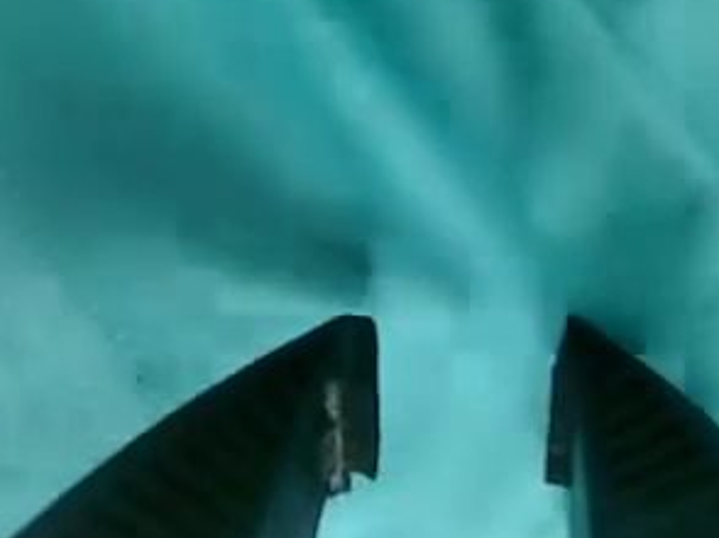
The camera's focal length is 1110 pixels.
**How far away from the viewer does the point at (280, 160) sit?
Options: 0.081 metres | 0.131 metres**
0.131 metres

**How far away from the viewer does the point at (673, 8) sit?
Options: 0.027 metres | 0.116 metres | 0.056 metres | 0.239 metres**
0.116 metres

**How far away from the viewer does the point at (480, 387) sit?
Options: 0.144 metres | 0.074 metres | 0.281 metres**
0.144 metres

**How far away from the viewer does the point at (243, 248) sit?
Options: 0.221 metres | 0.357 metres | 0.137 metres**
0.137 metres

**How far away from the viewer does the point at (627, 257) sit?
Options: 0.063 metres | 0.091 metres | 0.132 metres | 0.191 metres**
0.132 metres

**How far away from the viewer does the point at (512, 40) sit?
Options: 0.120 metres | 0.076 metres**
0.120 metres

